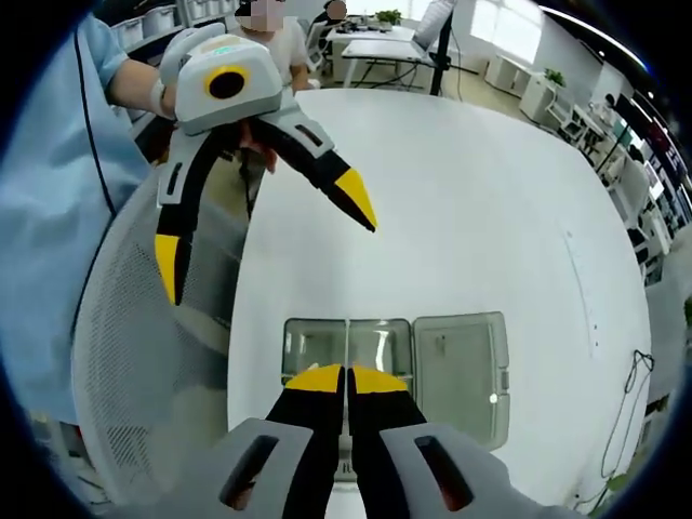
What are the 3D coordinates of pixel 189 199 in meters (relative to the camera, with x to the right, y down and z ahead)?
(-0.114, -0.047, 0.133)

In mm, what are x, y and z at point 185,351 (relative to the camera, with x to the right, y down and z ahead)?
(-190, 102, 206)

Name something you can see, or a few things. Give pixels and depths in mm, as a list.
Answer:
- box (454,367): 199 mm

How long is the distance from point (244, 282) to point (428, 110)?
567 millimetres

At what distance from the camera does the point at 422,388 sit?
0.189m

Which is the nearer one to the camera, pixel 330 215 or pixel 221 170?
pixel 330 215

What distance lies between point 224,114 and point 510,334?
37.8 cm

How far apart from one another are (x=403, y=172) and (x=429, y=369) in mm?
297

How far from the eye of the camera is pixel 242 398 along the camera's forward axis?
0.207 meters

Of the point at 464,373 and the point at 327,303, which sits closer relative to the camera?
the point at 464,373

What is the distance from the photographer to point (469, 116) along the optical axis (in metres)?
0.467

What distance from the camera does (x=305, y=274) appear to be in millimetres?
273

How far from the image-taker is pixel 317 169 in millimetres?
155

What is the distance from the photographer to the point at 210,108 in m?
0.105

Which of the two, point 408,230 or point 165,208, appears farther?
point 408,230

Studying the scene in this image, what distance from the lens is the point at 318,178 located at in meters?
0.159

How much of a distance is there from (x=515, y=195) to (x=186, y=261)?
1.643 ft

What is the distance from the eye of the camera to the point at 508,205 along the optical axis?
325mm
